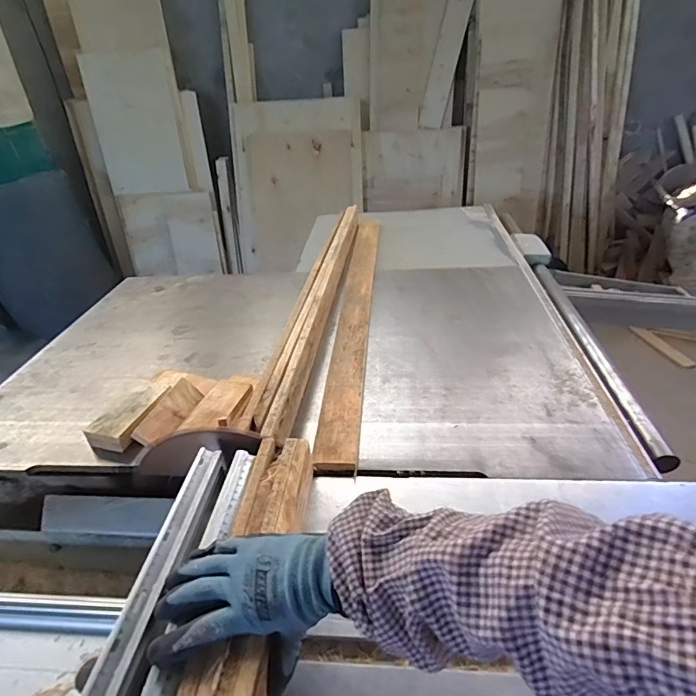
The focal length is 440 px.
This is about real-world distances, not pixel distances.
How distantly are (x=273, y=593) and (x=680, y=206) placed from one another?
2.661 metres

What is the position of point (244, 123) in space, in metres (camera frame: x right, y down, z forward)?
(-0.501, -1.090, 2.148)

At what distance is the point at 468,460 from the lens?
1.923 ft

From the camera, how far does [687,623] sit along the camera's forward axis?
0.604ft

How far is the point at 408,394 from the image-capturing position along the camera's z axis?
707mm

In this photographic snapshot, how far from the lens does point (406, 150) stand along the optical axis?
2220mm

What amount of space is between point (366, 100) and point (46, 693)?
7.628 feet

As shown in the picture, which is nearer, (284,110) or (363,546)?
(363,546)

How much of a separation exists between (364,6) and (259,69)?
1.858 ft

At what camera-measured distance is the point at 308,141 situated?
215.9 centimetres

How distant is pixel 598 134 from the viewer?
2126 millimetres

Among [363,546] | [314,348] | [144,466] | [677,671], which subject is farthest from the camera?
[314,348]

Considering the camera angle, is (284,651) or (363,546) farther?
(284,651)

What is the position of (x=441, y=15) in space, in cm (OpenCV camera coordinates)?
(40.2, -142.4, 189.1)

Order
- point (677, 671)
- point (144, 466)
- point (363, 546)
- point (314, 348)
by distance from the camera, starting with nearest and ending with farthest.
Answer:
point (677, 671)
point (363, 546)
point (144, 466)
point (314, 348)

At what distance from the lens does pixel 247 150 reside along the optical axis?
2207 mm

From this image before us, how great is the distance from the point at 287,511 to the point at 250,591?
0.105m

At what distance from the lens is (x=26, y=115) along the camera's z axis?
201.0 cm

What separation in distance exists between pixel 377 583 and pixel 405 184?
2229 mm

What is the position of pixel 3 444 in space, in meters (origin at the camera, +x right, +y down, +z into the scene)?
(-0.527, 0.147, 0.677)

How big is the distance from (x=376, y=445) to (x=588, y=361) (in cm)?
41.5

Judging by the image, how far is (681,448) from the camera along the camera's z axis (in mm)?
1556

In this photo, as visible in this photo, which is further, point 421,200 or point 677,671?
point 421,200
